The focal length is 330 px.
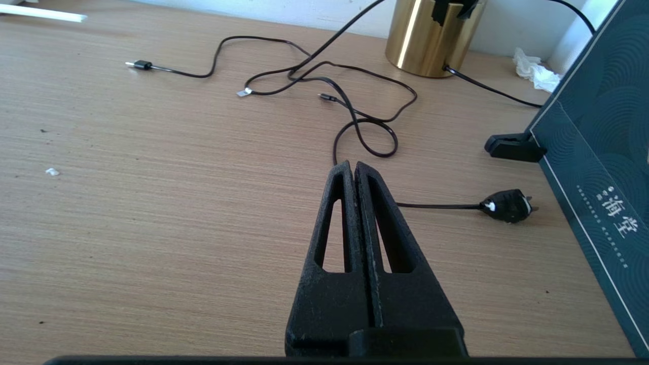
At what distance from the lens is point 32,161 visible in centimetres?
30.8

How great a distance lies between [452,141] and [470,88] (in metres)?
0.13

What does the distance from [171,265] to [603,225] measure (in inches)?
14.29

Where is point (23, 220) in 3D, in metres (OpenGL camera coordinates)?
(-0.247, -0.031, -0.266)

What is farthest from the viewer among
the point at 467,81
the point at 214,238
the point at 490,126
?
the point at 467,81

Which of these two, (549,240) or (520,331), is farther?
(549,240)

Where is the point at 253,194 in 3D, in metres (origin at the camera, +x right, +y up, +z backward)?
(-0.068, -0.011, -0.307)

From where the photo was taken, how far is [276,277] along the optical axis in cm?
25.5

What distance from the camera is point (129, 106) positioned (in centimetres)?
37.3

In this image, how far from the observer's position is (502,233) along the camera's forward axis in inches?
12.19

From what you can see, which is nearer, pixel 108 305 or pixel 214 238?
pixel 108 305

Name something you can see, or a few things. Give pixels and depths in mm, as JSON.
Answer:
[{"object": "table", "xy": [151, 203], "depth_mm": 290}]

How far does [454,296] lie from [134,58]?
1.557 ft

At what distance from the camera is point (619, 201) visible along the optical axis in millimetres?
274

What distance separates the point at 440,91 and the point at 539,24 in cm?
22.0

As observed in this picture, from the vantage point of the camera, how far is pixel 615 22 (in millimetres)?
295

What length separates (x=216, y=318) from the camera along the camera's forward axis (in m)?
0.23

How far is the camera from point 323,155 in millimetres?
351
